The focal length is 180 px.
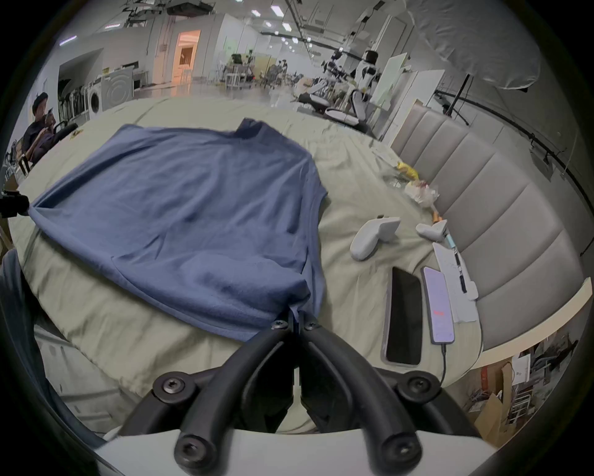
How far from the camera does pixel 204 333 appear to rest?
14.7cm

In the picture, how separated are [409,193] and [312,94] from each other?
3.81 metres

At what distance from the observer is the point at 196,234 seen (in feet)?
0.71

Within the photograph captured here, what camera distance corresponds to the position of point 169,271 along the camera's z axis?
16.5cm

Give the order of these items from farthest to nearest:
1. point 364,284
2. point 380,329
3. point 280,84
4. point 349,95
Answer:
point 280,84 > point 349,95 > point 364,284 > point 380,329

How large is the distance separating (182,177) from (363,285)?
0.36 meters

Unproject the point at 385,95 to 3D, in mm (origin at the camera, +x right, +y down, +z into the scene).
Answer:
(1690, -2736, 2364)

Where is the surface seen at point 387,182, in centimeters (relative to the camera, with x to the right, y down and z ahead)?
(28.9, -17.9, 49.7)

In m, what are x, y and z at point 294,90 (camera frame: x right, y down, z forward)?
(-0.078, -5.139, 4.719)

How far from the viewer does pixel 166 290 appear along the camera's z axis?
0.462ft

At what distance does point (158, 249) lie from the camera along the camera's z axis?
182mm

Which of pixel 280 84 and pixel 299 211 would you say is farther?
pixel 280 84

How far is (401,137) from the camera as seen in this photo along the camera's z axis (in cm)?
77.3

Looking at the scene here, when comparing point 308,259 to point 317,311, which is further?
point 308,259

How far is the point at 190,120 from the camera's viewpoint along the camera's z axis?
43.8 cm

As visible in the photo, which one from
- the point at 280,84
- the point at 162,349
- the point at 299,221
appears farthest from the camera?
the point at 280,84

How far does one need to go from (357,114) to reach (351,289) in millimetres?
2954

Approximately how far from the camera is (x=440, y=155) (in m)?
0.50

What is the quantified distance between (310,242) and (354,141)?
670mm

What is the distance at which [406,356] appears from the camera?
18.1 cm

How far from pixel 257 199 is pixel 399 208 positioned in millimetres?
369

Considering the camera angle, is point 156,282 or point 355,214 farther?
point 355,214

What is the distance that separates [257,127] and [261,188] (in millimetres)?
220
